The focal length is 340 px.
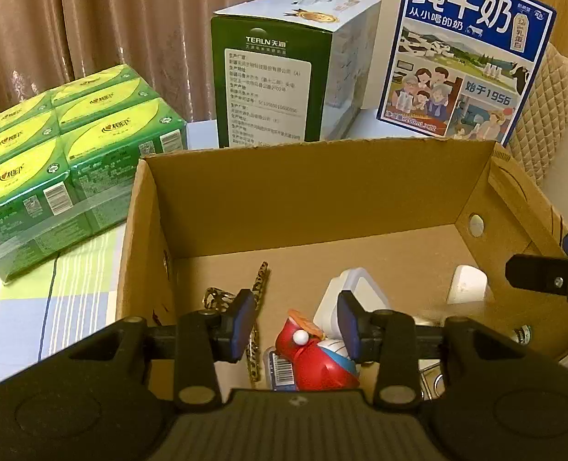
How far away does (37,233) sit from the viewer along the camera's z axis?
28.2 cm

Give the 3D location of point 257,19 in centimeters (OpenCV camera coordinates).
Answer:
(-2.6, -19.3, 27.1)

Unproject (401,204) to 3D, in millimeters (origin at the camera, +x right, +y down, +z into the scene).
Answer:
(119, -25, 333)

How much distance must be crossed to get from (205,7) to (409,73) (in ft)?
2.978

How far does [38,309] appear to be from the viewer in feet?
0.913

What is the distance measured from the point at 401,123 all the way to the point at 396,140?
0.955ft

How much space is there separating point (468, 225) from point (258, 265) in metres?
0.241

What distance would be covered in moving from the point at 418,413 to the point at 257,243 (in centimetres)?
28.5

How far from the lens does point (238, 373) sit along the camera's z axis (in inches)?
10.18

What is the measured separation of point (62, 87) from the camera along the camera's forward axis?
393 mm

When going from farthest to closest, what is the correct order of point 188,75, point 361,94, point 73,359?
point 188,75, point 361,94, point 73,359

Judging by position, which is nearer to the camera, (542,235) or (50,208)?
(542,235)

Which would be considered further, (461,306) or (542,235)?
(461,306)

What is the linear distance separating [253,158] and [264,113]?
4.21 inches

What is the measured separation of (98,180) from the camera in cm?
30.0

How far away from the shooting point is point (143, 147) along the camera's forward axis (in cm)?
31.4

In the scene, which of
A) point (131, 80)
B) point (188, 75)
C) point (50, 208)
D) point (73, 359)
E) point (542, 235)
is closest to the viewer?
point (73, 359)

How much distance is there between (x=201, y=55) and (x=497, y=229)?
3.869 feet

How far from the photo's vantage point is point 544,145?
646mm

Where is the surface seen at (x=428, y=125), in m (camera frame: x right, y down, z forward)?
(0.233, -0.169, 0.503)

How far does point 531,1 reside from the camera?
0.290 metres

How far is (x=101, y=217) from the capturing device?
0.329 metres

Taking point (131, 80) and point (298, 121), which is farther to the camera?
point (131, 80)
